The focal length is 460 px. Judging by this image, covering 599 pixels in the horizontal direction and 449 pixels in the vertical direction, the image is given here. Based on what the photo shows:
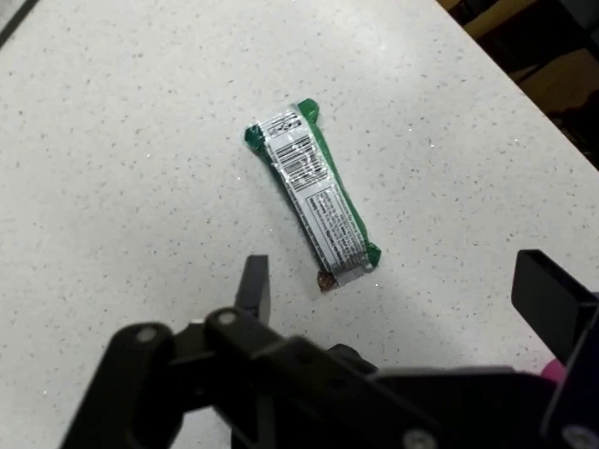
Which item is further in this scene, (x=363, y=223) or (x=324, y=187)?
(x=363, y=223)

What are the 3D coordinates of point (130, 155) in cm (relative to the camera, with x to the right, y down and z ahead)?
(-12.0, -4.9, 32.6)

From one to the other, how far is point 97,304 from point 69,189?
8.7 centimetres

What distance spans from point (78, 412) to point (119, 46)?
290 mm

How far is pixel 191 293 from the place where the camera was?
34.0 cm

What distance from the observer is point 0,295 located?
0.34 metres

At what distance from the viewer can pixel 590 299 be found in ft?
0.41

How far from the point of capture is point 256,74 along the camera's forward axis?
0.32 meters

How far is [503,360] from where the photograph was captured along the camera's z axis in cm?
34.4

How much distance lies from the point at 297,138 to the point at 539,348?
0.785 feet

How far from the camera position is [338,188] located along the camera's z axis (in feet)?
1.00

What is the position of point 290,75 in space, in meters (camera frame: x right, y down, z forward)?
(-0.006, -0.103, 0.317)

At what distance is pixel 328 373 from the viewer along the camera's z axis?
8.9 cm

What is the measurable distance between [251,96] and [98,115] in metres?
0.11

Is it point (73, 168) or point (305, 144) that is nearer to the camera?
point (305, 144)

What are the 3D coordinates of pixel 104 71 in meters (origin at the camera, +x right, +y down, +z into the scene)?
(-0.135, -0.106, 0.319)

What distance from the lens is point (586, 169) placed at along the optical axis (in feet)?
1.05

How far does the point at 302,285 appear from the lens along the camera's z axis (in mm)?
338

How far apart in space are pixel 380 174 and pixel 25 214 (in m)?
0.26

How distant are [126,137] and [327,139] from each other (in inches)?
5.60
